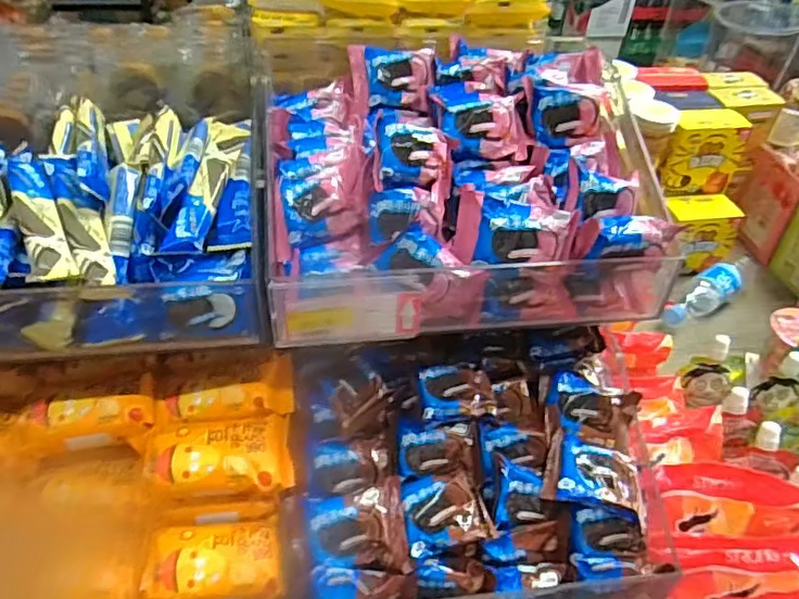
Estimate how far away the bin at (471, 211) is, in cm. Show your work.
Endpoints: (265, 230), (677, 230)
Real span ≈ 35.3 cm
Apparent span = 677 - 265 = 412 px
Focal length ≈ 610 px
Distance from the camera = focal length * real span / apparent span = 610 * 35.3 / 412 = 52.3 cm
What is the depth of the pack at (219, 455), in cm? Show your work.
Endpoints: (145, 465), (291, 453)
Real span ≈ 10.8 cm
Apparent span = sqrt((291 - 145)^2 + (465 - 453)^2) = 146 px
Distance from the camera = focal length * real span / apparent span = 610 * 10.8 / 146 = 45.1 cm
